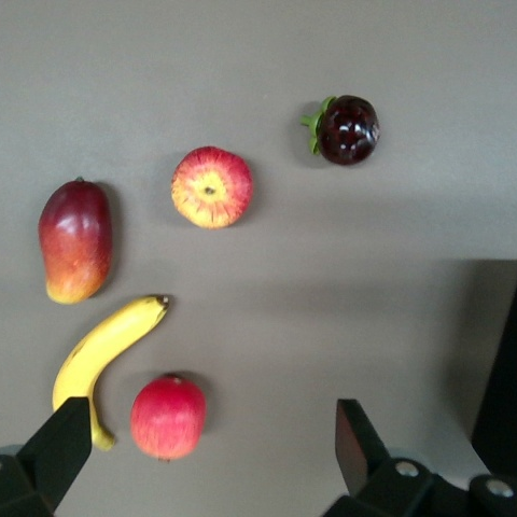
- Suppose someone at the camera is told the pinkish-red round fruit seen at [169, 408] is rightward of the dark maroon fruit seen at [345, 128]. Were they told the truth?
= no
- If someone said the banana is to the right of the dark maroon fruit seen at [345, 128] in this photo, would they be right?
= no
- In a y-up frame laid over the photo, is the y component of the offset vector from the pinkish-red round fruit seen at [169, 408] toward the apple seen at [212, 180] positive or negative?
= positive
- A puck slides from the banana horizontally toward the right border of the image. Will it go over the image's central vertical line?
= yes
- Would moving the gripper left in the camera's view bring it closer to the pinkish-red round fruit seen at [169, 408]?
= yes
